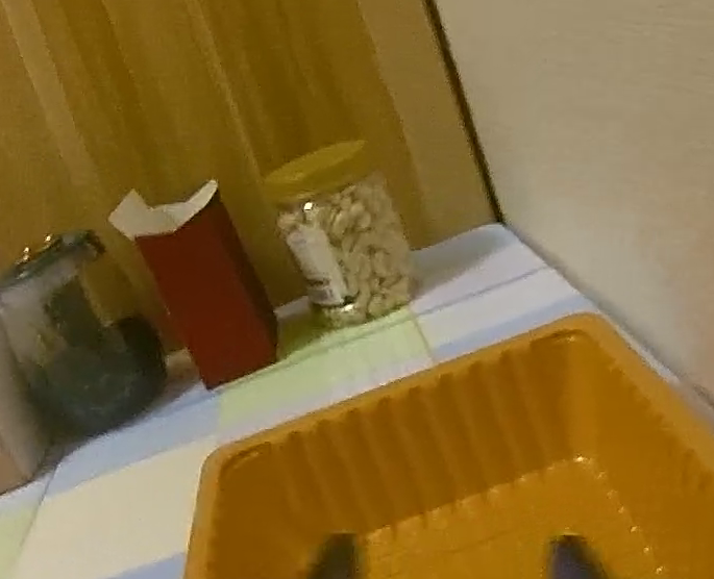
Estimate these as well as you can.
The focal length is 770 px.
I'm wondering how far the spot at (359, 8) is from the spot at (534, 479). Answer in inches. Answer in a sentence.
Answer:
My estimate is 19.4 in.
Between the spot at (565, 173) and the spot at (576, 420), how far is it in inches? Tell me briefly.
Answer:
Best guess: 8.0 in.
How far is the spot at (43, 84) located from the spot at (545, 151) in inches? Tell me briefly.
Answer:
Around 18.6 in.
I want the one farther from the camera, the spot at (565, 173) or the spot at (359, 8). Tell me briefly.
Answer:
The spot at (359, 8).
